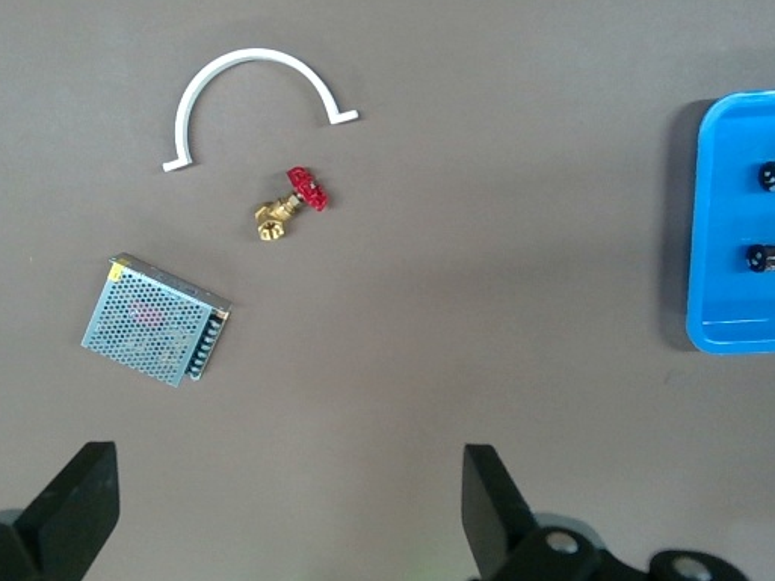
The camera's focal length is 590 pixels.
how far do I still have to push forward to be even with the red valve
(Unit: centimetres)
40.8
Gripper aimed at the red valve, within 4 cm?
No
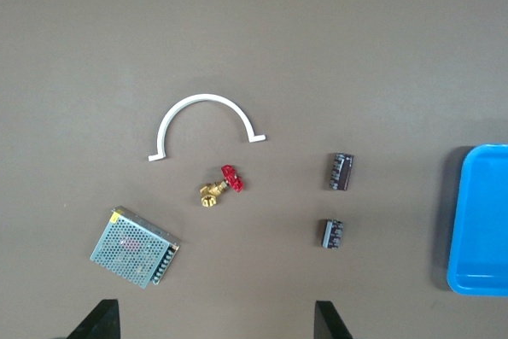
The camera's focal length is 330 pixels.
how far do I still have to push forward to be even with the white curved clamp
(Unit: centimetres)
40.0
